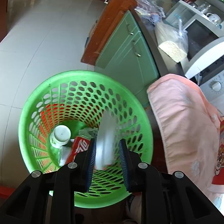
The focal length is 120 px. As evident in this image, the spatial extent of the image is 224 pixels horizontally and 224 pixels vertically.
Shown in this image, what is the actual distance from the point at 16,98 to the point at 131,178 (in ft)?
3.32

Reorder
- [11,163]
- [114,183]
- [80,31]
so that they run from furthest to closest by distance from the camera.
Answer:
1. [80,31]
2. [11,163]
3. [114,183]

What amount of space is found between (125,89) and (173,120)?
13.8cm

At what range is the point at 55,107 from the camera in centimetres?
28.5

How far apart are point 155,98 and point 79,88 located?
0.654 feet

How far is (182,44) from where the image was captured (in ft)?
1.16

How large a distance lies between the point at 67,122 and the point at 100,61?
0.79 meters

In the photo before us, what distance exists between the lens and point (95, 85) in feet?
0.93

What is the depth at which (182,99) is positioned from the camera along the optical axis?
0.28m

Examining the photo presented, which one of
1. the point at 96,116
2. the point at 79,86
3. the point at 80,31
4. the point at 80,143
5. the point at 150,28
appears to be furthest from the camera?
the point at 80,31

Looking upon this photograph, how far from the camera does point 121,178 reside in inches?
9.39

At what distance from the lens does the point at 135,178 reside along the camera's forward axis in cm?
7.0

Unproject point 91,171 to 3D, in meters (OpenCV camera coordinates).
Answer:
(-0.015, 0.045, 0.083)

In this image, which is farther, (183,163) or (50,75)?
(50,75)

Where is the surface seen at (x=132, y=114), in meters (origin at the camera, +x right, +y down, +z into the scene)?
(0.052, 0.006, 0.295)

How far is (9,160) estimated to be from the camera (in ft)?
1.81

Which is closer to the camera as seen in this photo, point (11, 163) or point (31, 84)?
point (11, 163)

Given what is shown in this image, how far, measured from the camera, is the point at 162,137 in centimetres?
27.4

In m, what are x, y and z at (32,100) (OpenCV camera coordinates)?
(-0.133, -0.020, 0.170)

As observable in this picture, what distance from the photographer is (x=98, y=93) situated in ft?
0.99

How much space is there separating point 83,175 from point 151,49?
46.2cm

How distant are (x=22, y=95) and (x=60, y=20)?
1375mm
